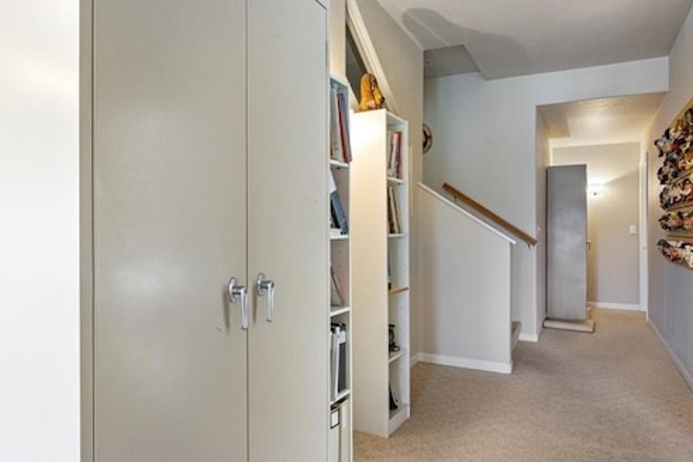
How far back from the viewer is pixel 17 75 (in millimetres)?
739

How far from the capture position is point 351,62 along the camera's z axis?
333cm

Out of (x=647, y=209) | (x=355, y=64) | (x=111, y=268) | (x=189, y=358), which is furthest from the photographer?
(x=647, y=209)

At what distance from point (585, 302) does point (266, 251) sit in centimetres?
479

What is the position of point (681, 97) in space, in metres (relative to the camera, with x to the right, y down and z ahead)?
(2.44, -0.97, 3.24)

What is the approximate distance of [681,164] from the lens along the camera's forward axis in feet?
9.74

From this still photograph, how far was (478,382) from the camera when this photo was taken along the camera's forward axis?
10.2 ft

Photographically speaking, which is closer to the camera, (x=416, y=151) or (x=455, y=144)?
(x=416, y=151)

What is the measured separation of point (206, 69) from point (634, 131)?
5.99m

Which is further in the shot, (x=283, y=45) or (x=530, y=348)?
(x=530, y=348)

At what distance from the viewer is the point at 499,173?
4392mm

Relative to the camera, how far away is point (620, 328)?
473 cm

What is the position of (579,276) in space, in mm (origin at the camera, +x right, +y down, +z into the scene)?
(2565, 505, 4898)

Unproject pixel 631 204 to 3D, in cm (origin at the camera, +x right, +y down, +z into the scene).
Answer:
(385, -35, 600)

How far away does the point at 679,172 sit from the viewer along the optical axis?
10.0ft

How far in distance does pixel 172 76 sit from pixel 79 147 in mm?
232

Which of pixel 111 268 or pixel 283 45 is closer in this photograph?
pixel 111 268

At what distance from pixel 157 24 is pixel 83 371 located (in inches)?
22.8

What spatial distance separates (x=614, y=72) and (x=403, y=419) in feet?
11.6

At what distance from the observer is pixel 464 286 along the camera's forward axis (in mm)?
3469

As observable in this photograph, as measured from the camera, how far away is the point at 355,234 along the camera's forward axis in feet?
7.60

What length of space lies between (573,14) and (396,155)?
69.6 inches

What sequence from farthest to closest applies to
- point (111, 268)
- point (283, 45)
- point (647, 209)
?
point (647, 209) → point (283, 45) → point (111, 268)
